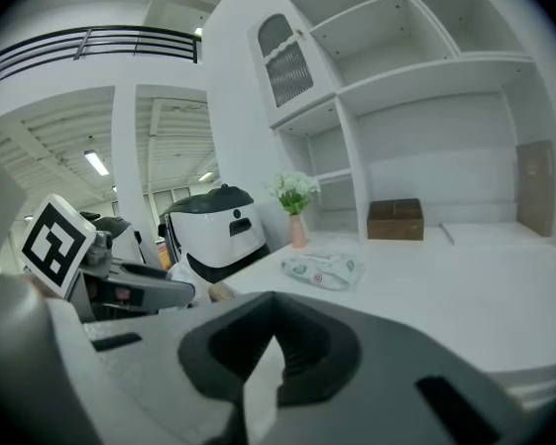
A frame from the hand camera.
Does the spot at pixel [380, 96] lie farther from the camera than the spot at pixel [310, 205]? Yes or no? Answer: no
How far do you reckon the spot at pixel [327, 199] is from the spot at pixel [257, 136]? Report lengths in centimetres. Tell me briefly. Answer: approx 65 cm
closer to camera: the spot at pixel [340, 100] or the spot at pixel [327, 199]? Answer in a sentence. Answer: The spot at pixel [340, 100] is the nearer one.
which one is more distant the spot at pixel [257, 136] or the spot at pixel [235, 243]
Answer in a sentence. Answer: The spot at pixel [257, 136], it's more distant.
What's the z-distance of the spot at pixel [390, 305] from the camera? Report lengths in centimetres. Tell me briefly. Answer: Approximately 20 cm.
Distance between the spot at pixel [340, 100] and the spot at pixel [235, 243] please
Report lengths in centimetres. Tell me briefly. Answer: Best guess: 77 cm.
